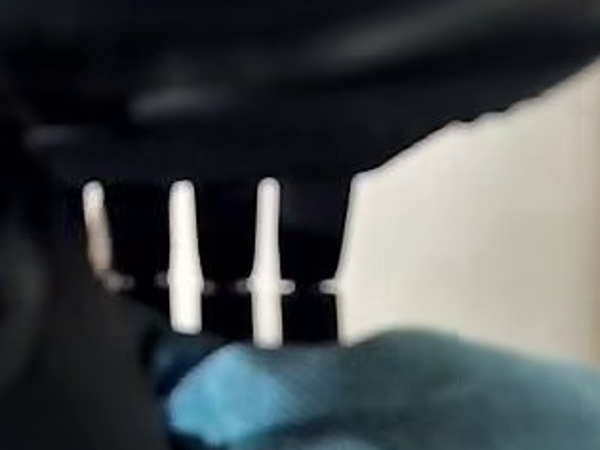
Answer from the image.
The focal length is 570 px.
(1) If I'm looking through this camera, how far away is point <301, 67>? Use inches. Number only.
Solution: 2.1
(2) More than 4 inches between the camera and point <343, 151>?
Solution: No.
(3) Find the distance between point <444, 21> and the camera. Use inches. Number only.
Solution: 2.1
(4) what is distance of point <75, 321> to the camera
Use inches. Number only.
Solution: 2.3
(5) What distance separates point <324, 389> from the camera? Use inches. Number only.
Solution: 3.7
